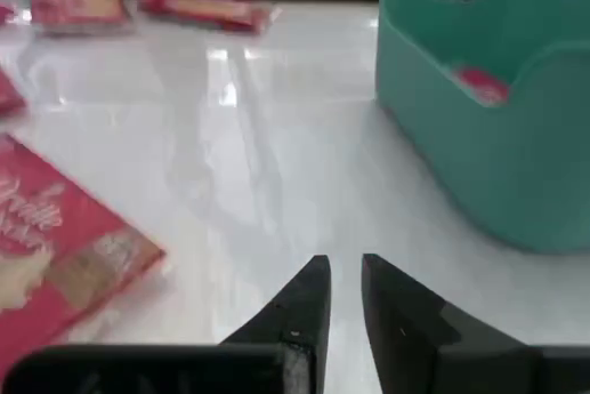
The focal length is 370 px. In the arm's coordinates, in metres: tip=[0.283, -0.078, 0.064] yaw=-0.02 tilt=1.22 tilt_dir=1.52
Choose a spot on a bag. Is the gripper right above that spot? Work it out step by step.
Bag: at (19, 255)
Going straight down, the gripper lands at: (318, 382)
Gap right in the picture ≈ -0.145 m
Gap up in the picture ≈ 0.045 m
Picture right, in the arm's axes = (cos(yaw), sin(yaw)) = (cos(-0.02), sin(-0.02)) = (1.000, -0.020)
Picture up, in the arm's axes = (-sin(yaw), cos(yaw)) = (0.020, 1.000)
Move = gap right × picture right + gap up × picture up = -0.145 × (1.000, -0.020) + 0.045 × (0.020, 1.000) = (-0.144, 0.048) m
Goal = tip + move = (0.283, -0.078) + (-0.144, 0.048) = (0.139, -0.030) m
Distance to move = √((-0.144)² + 0.048²) = 0.152 m
Lined up (within 0.02 m)? 0.152 ≥ 0.02, so no
